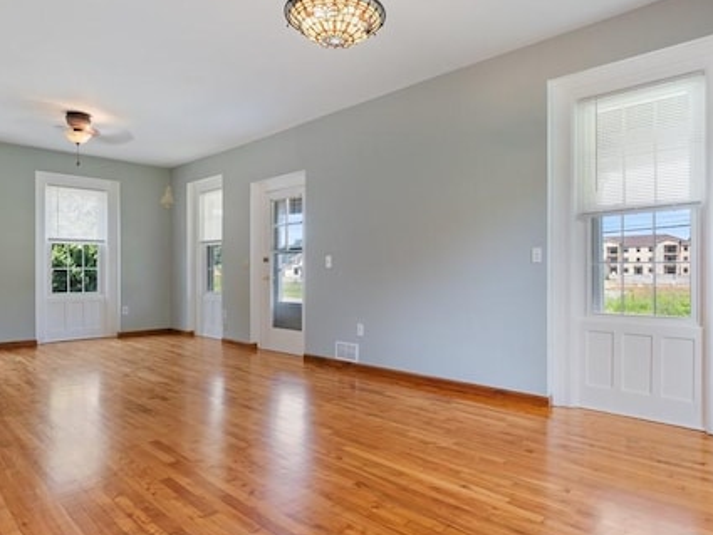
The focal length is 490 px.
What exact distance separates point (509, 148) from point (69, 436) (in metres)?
3.66

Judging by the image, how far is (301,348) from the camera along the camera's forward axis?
5.99 meters

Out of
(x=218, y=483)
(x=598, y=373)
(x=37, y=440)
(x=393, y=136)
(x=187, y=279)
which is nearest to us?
(x=218, y=483)

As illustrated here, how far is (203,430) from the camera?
10.4 feet

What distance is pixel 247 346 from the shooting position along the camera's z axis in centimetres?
660

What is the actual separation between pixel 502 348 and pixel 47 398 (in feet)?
12.0

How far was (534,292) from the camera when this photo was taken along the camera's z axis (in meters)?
3.69

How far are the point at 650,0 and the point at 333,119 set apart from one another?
3153 millimetres

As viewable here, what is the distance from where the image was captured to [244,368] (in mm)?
5231

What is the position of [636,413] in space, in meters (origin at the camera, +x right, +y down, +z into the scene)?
(1.93, 1.01, 3.33)

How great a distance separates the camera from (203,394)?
4.08m

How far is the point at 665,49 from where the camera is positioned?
314 centimetres

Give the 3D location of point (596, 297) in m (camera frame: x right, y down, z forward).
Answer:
(1.77, 0.22, 3.57)

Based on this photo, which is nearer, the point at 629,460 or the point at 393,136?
the point at 629,460

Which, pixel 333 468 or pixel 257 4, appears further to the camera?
pixel 257 4

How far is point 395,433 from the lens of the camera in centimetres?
310

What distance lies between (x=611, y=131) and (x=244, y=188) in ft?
15.4

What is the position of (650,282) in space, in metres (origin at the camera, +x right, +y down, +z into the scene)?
(2.01, 0.10, 3.31)

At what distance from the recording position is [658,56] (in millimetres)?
3180

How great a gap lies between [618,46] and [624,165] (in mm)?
811

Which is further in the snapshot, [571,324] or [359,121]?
[359,121]

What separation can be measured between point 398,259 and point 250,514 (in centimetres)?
302

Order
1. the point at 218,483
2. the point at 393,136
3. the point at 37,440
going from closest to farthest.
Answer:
1. the point at 218,483
2. the point at 37,440
3. the point at 393,136
